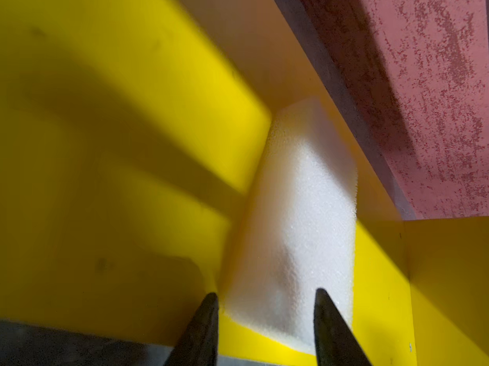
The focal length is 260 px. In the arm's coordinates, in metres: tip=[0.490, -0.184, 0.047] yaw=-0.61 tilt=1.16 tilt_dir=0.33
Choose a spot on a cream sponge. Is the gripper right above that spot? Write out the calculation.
Cream sponge: at (300, 212)
Spot straight below the gripper: (235, 302)
Gap right in the image ≈ 0.035 m
Gap up in the image ≈ 0.035 m
Image right, in the arm's axes = (cos(yaw), sin(yaw)) = (cos(-0.61), sin(-0.61)) = (0.820, -0.573)
Image up, in the arm's axes = (-sin(yaw), cos(yaw)) = (0.573, 0.820)
Move = gap right · image right + gap up · image up = 0.035 · (0.820, -0.573) + 0.035 · (0.573, 0.820) = (0.049, 0.009) m
Goal = tip + move = (0.490, -0.184) + (0.049, 0.009) = (0.539, -0.175) m
Distance to move = √(0.049² + 0.009²) = 0.050 m
Lined up (within 0.02 m)? 0.050 ≥ 0.02, so no
